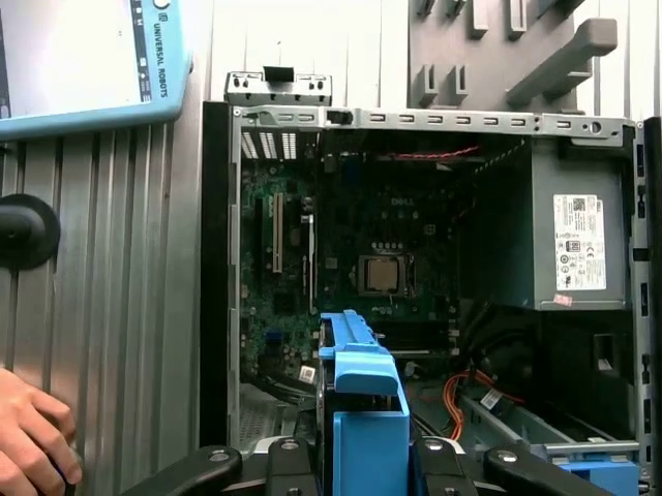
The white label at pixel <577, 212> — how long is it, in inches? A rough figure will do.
My estimate is 3 in.
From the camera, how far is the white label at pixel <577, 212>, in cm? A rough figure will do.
Looks like 33 cm.
